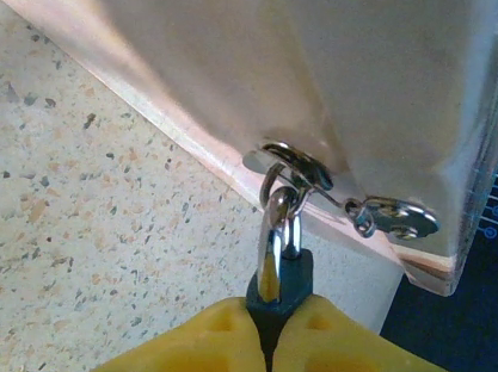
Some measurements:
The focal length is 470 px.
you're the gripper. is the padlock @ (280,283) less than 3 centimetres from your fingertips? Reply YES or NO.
YES
